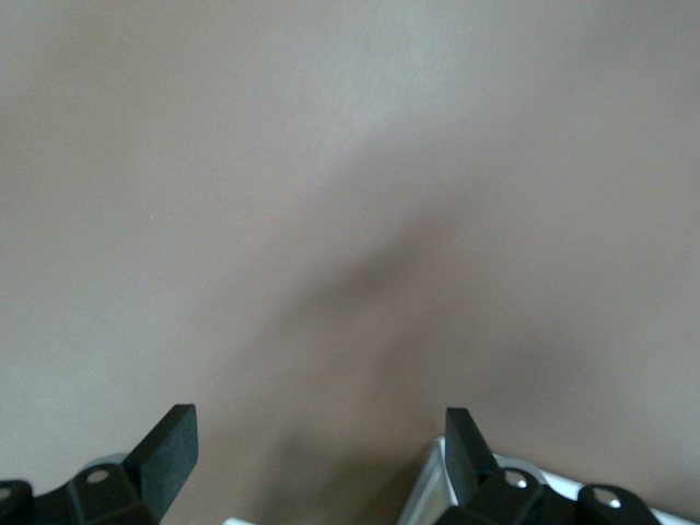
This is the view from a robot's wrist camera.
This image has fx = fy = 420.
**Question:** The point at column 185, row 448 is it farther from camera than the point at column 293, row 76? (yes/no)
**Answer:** No

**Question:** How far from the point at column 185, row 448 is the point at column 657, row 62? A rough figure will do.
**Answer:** Roughly 393 mm

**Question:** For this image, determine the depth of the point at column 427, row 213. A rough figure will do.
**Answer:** Roughly 352 mm

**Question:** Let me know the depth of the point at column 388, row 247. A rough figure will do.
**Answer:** Roughly 362 mm

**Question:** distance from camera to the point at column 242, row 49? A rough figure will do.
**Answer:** Roughly 323 mm

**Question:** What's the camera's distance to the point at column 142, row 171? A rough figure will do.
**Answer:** Roughly 354 mm

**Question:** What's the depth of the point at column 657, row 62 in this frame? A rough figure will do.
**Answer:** Roughly 312 mm

